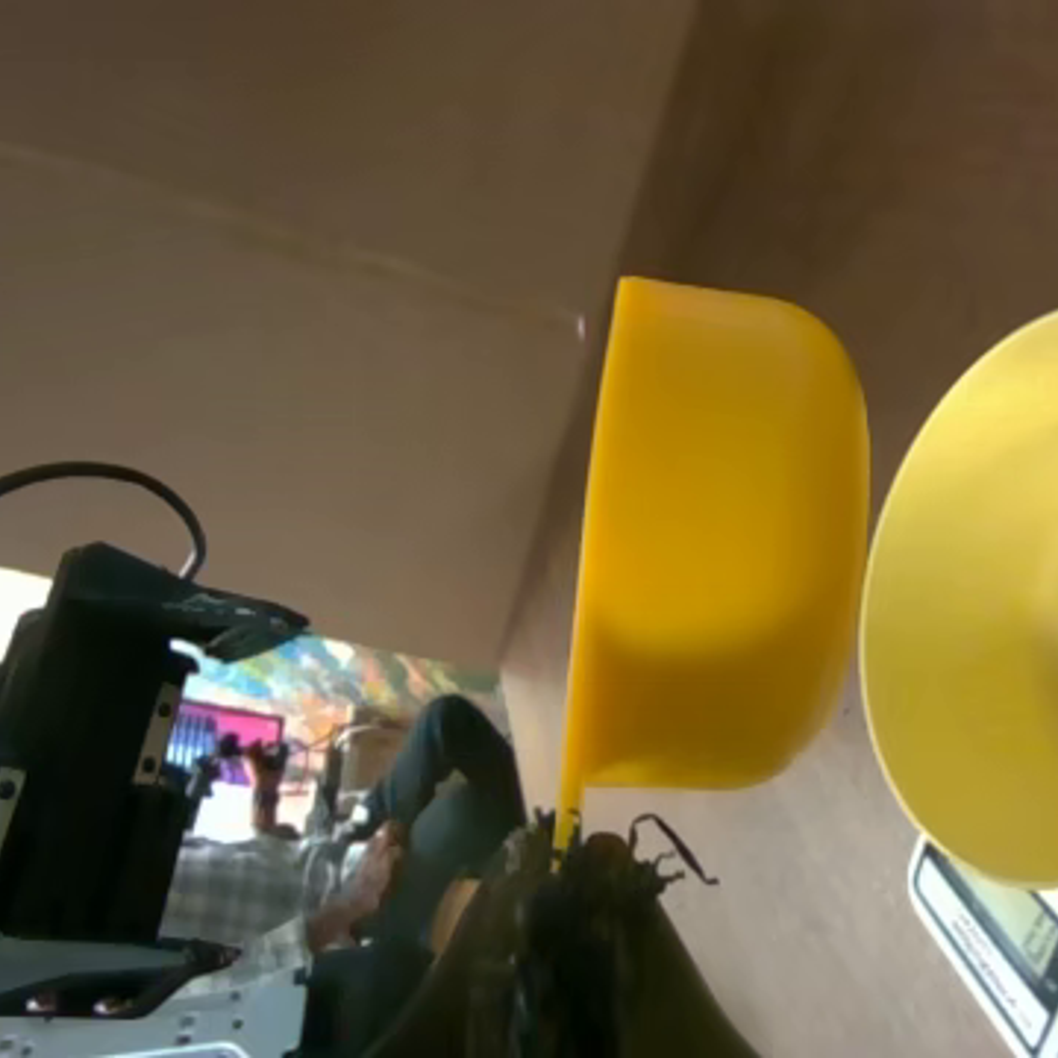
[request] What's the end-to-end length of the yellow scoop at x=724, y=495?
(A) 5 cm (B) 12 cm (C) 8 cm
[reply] A
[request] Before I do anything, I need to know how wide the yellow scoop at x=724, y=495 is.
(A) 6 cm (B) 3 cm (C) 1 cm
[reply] B
